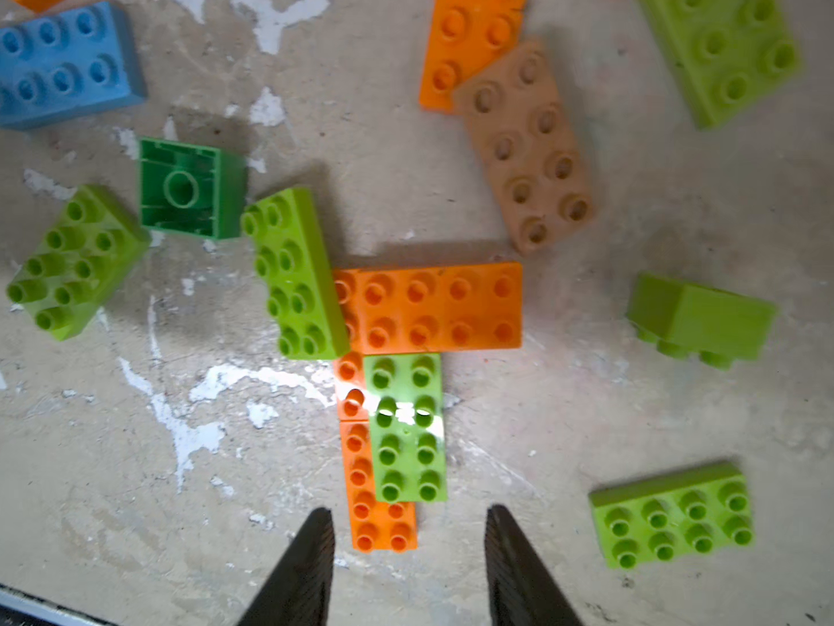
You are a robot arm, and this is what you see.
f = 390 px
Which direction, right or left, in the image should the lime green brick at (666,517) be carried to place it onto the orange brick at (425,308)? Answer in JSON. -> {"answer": "left"}
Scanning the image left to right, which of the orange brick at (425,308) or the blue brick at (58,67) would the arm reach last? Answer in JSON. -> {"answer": "the orange brick"}
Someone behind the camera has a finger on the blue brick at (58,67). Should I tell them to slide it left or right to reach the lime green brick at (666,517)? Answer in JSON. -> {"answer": "right"}
